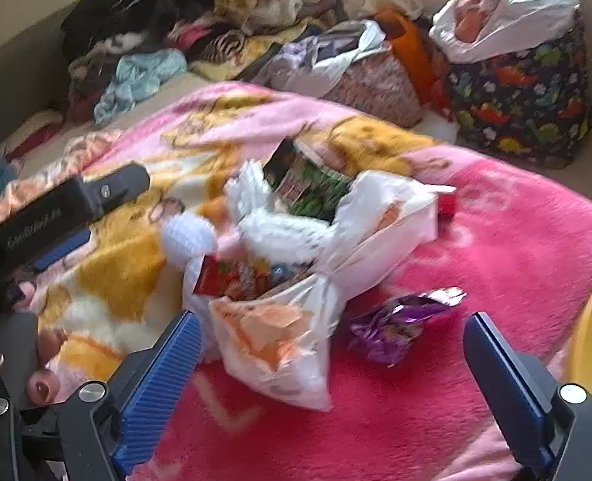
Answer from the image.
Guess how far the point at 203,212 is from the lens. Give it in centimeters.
39 cm
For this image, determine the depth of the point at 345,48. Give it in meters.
1.30 m
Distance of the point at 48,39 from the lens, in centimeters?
152 cm
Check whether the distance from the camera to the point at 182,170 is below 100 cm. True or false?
true
